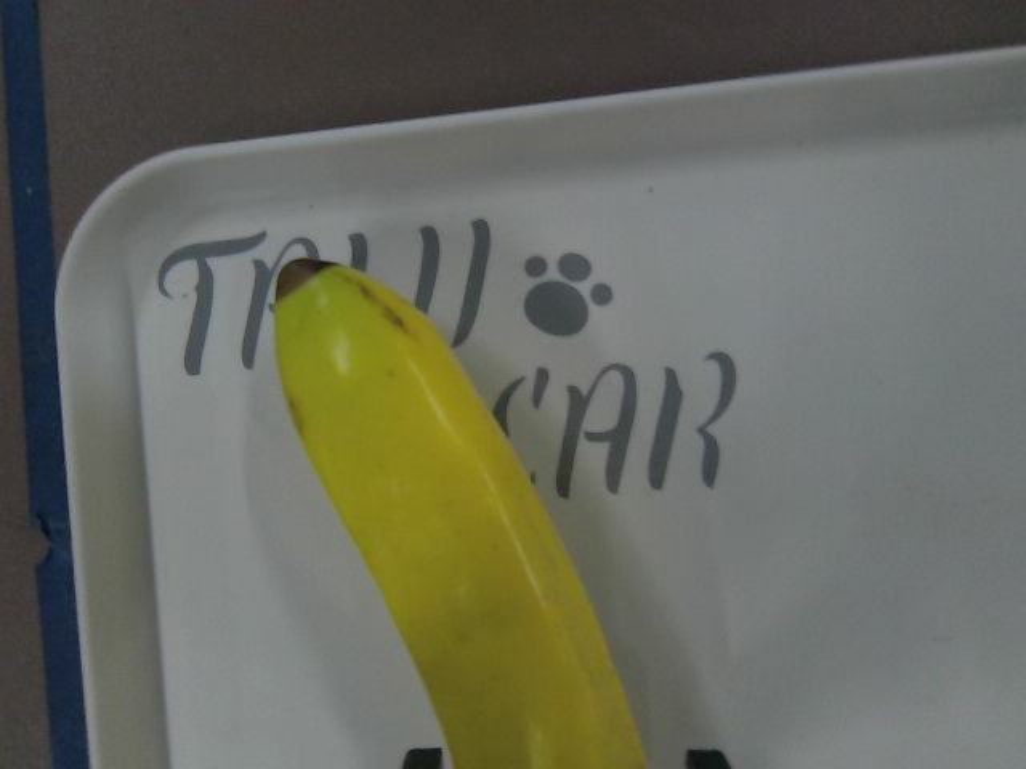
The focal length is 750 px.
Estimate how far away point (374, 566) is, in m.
0.143
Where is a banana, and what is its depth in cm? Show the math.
Position in the image: (436, 500)
Endpoints: (366, 562), (532, 484)
Size in the image = sqrt((532 - 366)^2 + (562 - 484)^2) = 183 px
True size ≈ 3.5 cm
Distance = focal length * true size / size in the image = 750 * 3.5 / 183 = 14.3 cm
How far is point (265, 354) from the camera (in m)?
0.171
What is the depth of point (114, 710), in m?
0.163
